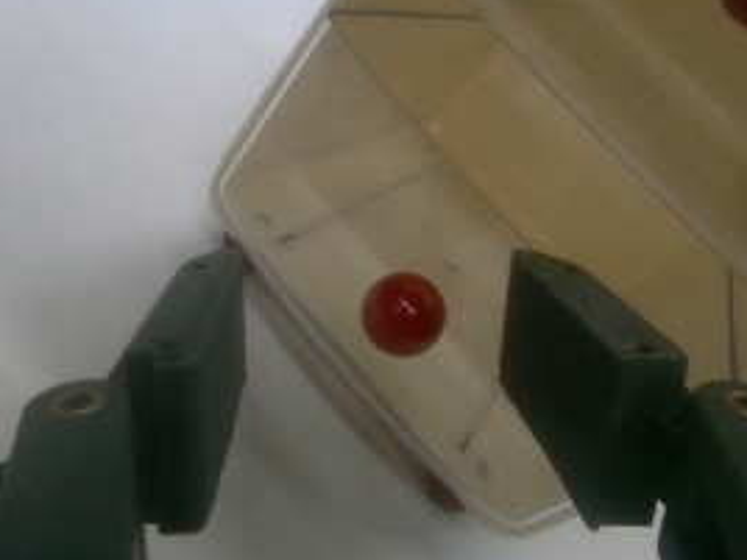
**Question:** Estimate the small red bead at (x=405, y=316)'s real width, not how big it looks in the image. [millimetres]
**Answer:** I'd say 16 millimetres.

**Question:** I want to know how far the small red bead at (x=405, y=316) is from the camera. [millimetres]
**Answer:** Close to 121 millimetres.

